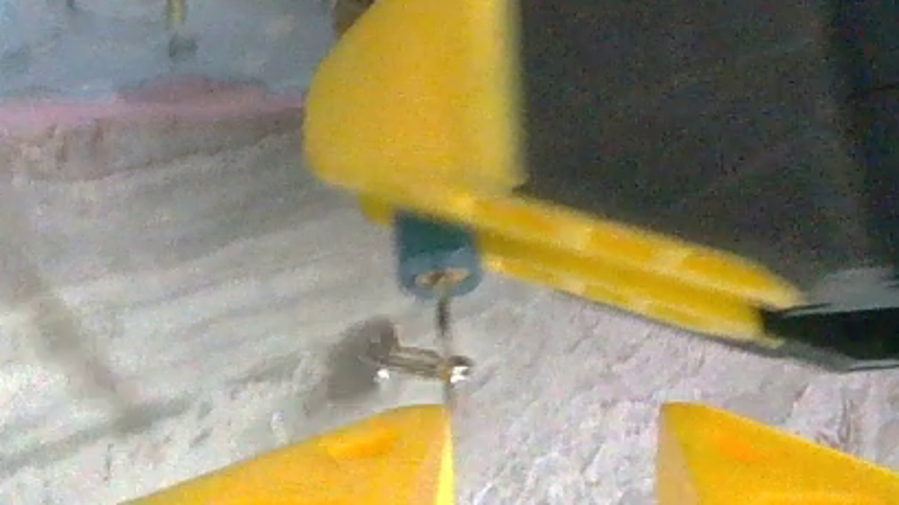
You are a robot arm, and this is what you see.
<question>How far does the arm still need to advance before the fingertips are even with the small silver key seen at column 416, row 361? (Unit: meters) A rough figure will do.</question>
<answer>roughly 0.05m</answer>
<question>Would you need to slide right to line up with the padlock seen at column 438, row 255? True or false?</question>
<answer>false</answer>
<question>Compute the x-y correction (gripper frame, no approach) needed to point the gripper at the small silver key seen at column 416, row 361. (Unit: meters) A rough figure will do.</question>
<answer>left 0.02m, down 0.03m</answer>
